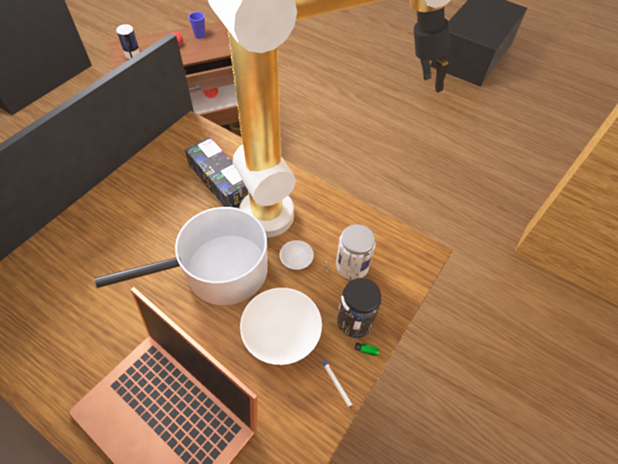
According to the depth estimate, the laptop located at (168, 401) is 35.6 inches from the camera.
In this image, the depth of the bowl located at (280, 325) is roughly 39.9 inches.
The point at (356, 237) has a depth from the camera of 39.7 inches.
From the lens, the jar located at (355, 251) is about 38.9 inches away.
